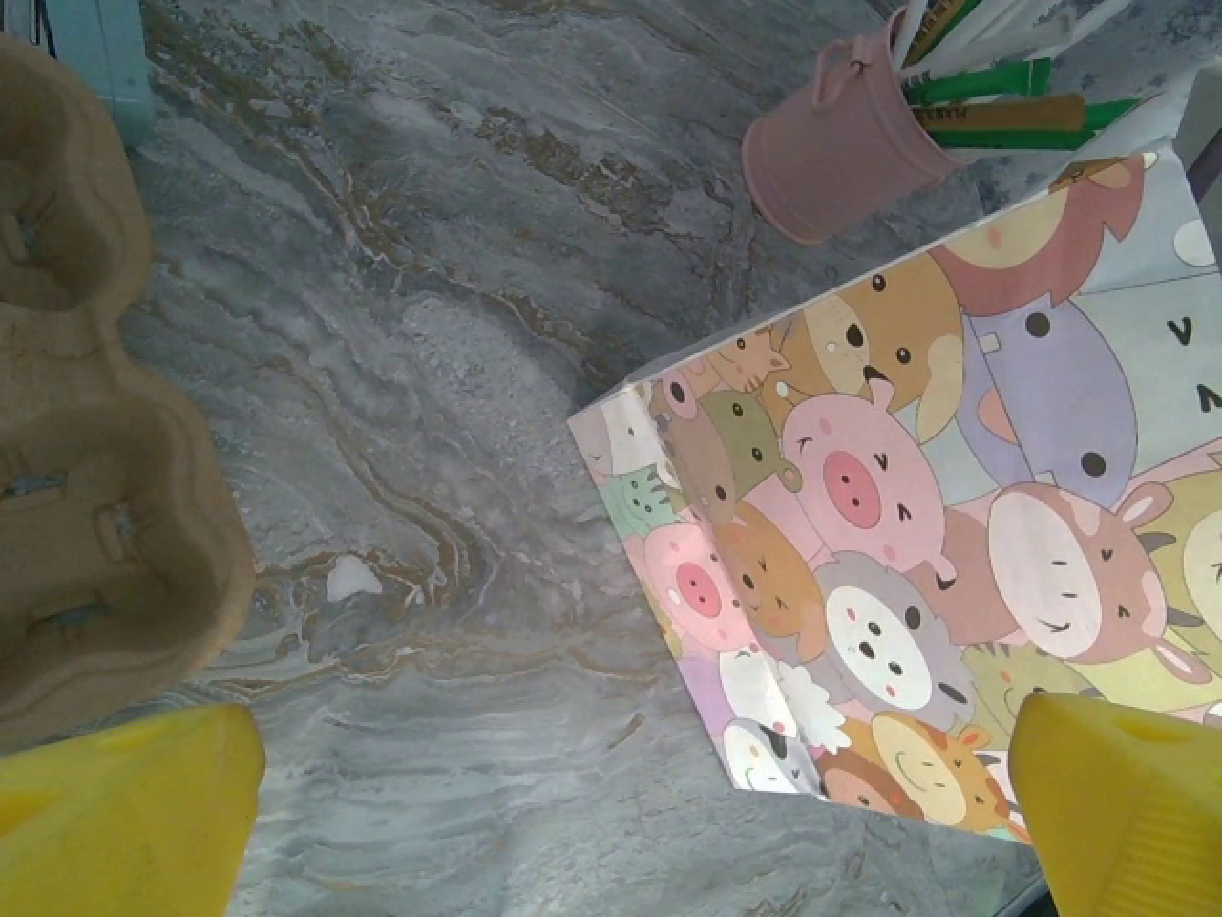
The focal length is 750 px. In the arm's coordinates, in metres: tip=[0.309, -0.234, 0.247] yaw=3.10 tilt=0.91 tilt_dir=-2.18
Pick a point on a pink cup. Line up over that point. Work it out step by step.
Pink cup: pixel (842, 148)
Going straight down, the gripper lands at: (277, 697)
Gap right in the image ≈ 0.253 m
Gap up in the image ≈ 0.301 m
Image right, in the arm's axes = (cos(yaw), sin(yaw)) = (cos(3.10), sin(3.10)) = (-0.999, 0.042)
Image up, in the arm's axes = (-sin(yaw), cos(yaw)) = (-0.042, -0.999)
Move = gap right · image right + gap up · image up = 0.253 · (-0.999, 0.042) + 0.301 · (-0.042, -0.999) = (-0.265, -0.290) m
Target = tip + move = (0.309, -0.234) + (-0.265, -0.290) = (0.044, -0.524) m
Distance to move = √((-0.265)² + (-0.290)²) = 0.393 m
Already lined up (within 0.02 m)? 0.393 ≥ 0.02, so no
